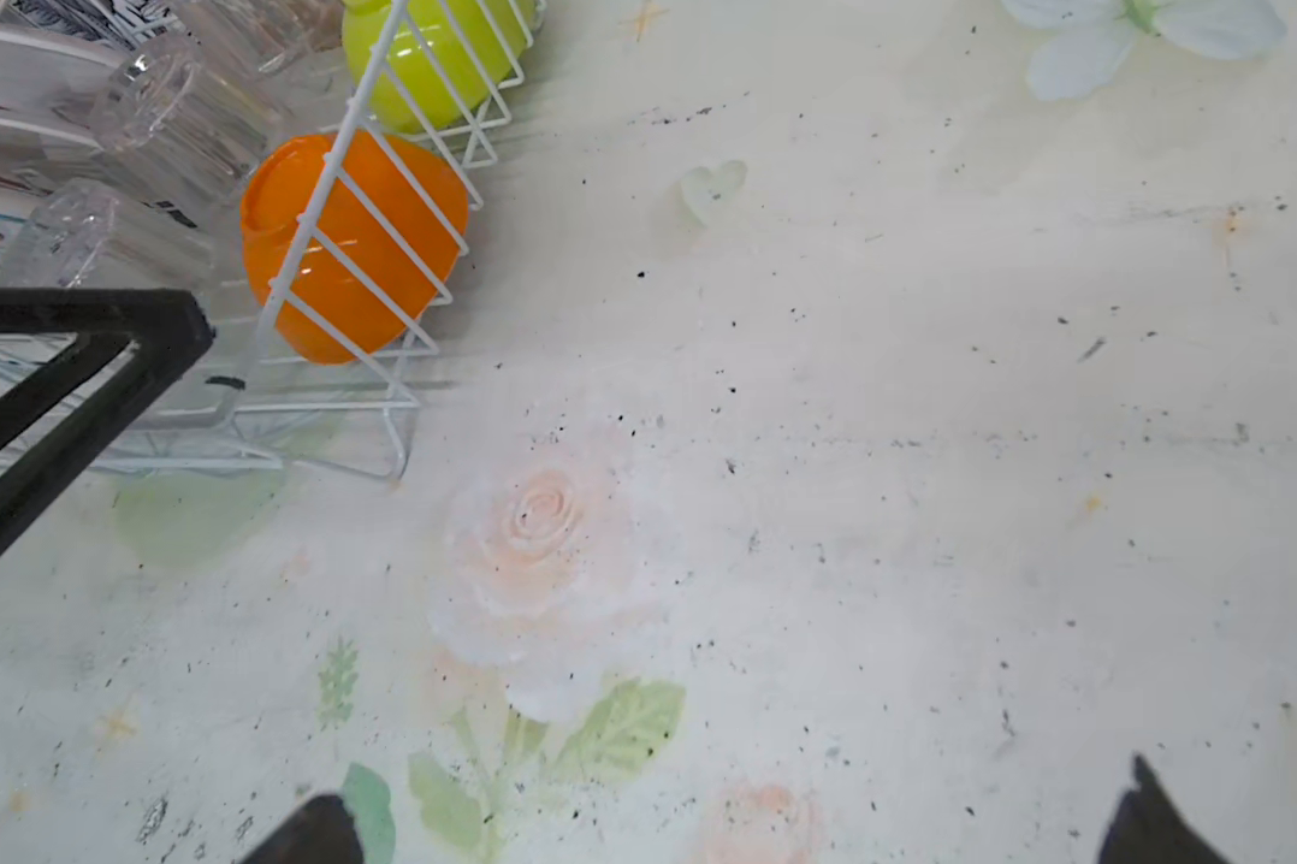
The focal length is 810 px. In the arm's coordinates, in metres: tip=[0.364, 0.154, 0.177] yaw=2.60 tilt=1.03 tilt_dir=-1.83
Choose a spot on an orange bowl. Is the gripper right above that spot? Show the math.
Orange bowl: at (288, 176)
Spot straight below the gripper: (964, 842)
Error right in the image ≈ -0.259 m
Error up in the image ≈ 0.260 m
Image right, in the arm's axes = (cos(yaw), sin(yaw)) = (cos(2.60), sin(2.60)) = (-0.857, 0.516)
Image up, in the arm's axes = (-sin(yaw), cos(yaw)) = (-0.516, -0.857)
Move = error right · image right + error up · image up = -0.259 · (-0.857, 0.516) + 0.260 · (-0.516, -0.857) = (0.088, -0.356) m
Goal = tip + move = (0.364, 0.154) + (0.088, -0.356) = (0.452, -0.202) m
Distance to move = √(0.088² + (-0.356)²) = 0.367 m
Lined up (within 0.02 m)? 0.367 ≥ 0.02, so no
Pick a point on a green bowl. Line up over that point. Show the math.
Green bowl: at (480, 21)
Spot straight below the gripper: (964, 842)
Error right in the image ≈ -0.186 m
Error up in the image ≈ 0.354 m
Image right, in the arm's axes = (cos(yaw), sin(yaw)) = (cos(2.60), sin(2.60)) = (-0.857, 0.516)
Image up, in the arm's axes = (-sin(yaw), cos(yaw)) = (-0.516, -0.857)
Move = error right · image right + error up · image up = -0.186 · (-0.857, 0.516) + 0.354 · (-0.516, -0.857) = (-0.023, -0.399) m
Goal = tip + move = (0.364, 0.154) + (-0.023, -0.399) = (0.341, -0.245) m
Distance to move = √((-0.023)² + (-0.399)²) = 0.400 m
Lined up already (within 0.02 m)? 0.400 ≥ 0.02, so no
